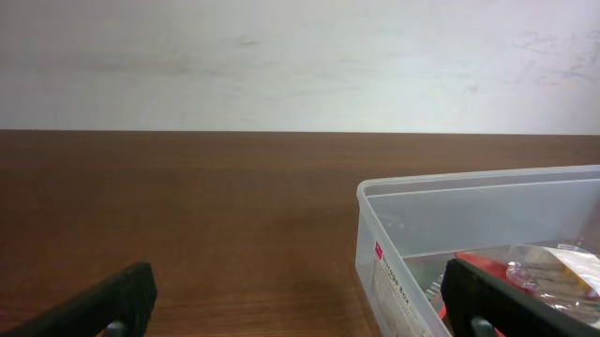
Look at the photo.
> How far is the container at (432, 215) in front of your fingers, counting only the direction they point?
7.5 inches
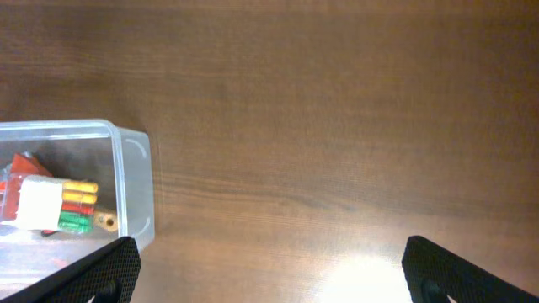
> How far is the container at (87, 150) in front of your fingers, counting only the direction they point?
11.8 inches
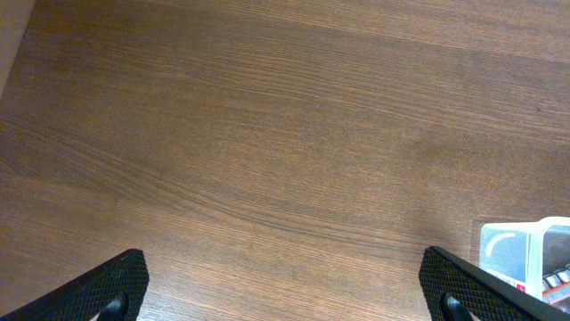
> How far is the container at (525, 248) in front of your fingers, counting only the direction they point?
6.9 inches
